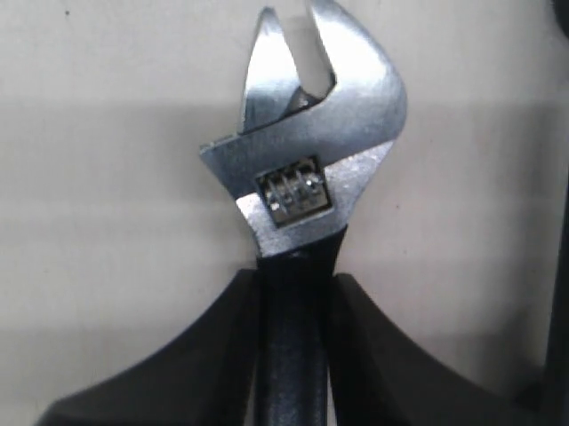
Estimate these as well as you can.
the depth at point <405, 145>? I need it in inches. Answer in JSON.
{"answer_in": 5}
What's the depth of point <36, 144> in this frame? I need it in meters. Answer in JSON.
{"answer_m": 0.12}
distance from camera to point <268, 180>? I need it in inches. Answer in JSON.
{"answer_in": 4}
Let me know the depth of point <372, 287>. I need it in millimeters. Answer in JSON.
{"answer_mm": 137}
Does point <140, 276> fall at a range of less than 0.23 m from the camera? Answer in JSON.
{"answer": true}
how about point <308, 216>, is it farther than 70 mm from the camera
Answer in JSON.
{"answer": true}
